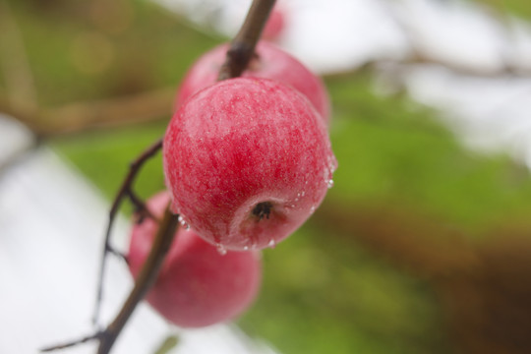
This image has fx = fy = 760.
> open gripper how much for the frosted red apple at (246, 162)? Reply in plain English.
The breadth of the frosted red apple at (246, 162) is about 7 centimeters.
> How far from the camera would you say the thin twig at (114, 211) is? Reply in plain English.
The z-distance from the camera to the thin twig at (114, 211) is 35 centimeters.
